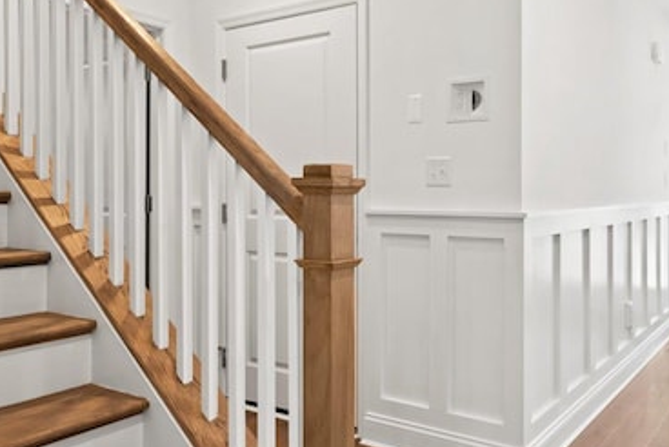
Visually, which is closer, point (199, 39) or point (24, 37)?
point (24, 37)

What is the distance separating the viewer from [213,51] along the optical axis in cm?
356

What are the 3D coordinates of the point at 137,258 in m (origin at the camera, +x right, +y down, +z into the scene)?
(-0.56, 0.10, 1.94)

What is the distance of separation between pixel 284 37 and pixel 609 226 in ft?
6.68

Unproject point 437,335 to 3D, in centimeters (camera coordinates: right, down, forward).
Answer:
(45, 48, 271)

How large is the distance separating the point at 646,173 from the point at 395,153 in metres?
2.32

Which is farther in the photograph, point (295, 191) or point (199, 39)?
point (199, 39)

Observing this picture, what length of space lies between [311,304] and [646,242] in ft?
10.8

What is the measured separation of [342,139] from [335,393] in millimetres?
1717

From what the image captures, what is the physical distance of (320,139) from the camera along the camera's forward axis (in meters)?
3.11

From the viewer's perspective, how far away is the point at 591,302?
10.2ft

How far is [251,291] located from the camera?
3.44m

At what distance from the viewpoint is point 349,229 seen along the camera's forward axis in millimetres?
1502

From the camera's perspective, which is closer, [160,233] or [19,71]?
[160,233]

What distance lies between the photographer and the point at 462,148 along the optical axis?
8.51ft

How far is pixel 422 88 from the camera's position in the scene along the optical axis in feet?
8.86

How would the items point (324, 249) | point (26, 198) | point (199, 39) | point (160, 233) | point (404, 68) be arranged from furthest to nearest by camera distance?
point (199, 39)
point (404, 68)
point (26, 198)
point (160, 233)
point (324, 249)

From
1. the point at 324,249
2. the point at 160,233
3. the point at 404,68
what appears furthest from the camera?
the point at 404,68

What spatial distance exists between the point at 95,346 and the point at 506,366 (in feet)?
4.90

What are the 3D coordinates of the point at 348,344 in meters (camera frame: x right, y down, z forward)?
(0.04, 0.28, 1.52)

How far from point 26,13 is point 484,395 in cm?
225

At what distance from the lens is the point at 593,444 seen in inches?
110

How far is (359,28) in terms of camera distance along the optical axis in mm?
2901
